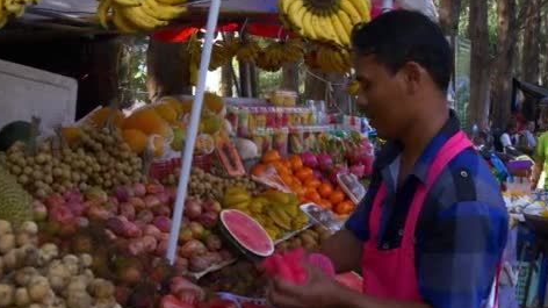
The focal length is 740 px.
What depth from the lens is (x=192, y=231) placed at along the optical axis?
4.48m

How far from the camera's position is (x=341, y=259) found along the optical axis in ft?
7.90

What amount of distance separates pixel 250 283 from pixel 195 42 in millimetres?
5990

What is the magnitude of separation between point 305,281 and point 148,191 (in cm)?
302

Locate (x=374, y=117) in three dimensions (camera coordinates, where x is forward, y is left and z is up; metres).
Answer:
(1.92, -0.26, 0.09)

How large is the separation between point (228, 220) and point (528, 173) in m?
5.57

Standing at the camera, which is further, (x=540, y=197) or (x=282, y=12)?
(x=540, y=197)

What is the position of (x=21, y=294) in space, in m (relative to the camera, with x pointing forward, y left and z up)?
(2.42, 0.82, -0.46)

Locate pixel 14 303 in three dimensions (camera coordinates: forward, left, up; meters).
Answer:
(2.44, 0.85, -0.49)

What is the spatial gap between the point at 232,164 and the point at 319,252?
349 centimetres

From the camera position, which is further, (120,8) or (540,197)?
(540,197)

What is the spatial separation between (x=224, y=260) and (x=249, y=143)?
1948 mm

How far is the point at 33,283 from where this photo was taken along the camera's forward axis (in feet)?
8.04

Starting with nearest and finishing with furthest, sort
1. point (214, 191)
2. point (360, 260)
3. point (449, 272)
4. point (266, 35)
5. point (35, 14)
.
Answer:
point (449, 272) → point (360, 260) → point (214, 191) → point (35, 14) → point (266, 35)

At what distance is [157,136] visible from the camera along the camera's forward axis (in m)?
5.15

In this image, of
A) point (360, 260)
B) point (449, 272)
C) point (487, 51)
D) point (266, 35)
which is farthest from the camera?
point (487, 51)

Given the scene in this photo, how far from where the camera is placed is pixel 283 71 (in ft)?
45.6

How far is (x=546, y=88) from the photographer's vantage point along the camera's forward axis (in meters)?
23.3

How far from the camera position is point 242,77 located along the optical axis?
11.3 meters

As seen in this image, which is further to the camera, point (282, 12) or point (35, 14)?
point (35, 14)

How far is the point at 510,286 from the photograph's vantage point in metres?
5.88

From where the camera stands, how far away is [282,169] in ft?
20.5

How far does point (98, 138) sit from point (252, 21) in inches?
156
